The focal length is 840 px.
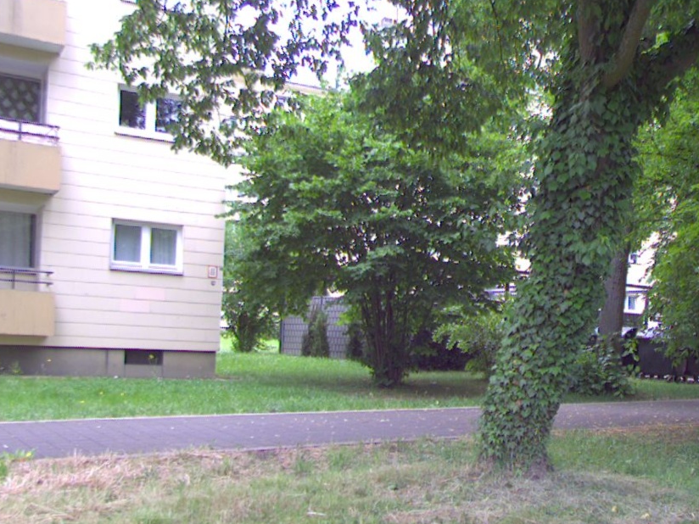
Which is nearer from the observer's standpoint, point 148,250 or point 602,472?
point 602,472

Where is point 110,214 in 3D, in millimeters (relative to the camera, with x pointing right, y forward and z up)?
(-4760, 17372, 878)

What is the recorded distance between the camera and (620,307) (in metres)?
17.5

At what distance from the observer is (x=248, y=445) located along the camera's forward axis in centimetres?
832

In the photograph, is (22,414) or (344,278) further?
(344,278)

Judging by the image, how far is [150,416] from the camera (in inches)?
403

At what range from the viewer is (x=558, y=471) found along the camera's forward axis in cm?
645

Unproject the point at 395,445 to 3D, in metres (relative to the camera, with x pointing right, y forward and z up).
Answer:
(0.50, 8.81, -1.88)

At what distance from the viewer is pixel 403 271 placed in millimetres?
14854

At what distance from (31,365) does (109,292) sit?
6.56ft

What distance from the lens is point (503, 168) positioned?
20.0 ft

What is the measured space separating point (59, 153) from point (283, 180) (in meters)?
4.44

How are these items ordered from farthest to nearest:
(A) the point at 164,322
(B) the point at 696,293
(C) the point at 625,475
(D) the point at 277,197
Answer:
1. (A) the point at 164,322
2. (D) the point at 277,197
3. (B) the point at 696,293
4. (C) the point at 625,475

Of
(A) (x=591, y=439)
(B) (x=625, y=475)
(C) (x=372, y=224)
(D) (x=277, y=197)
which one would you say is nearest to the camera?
(B) (x=625, y=475)

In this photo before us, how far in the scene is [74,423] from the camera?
31.5ft

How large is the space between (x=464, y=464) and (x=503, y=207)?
2079mm

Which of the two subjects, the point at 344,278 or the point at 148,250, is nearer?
the point at 344,278

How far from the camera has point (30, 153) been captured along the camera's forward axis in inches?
633

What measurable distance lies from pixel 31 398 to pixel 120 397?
1.22m

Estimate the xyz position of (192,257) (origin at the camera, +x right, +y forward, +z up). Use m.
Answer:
(-3.28, 18.03, 0.06)

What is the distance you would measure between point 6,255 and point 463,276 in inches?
363

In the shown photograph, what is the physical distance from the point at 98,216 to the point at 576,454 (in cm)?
1181

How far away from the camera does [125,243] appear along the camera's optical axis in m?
18.0
